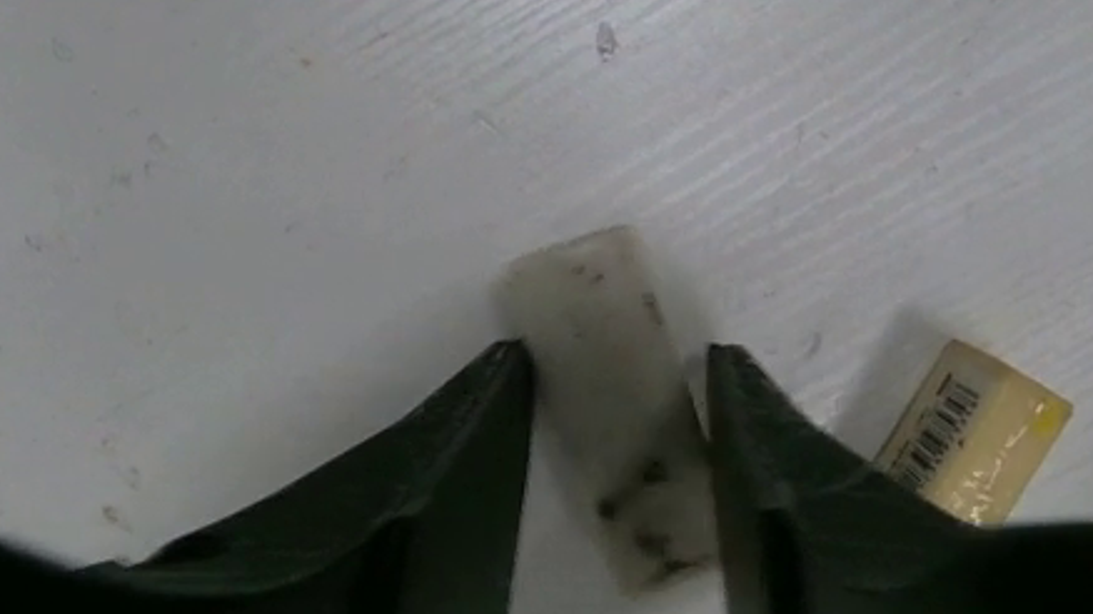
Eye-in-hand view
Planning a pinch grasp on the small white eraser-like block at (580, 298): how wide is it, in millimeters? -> 22 millimeters
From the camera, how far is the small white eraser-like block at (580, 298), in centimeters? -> 15.0 centimeters
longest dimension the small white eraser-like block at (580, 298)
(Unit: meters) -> 0.056 meters
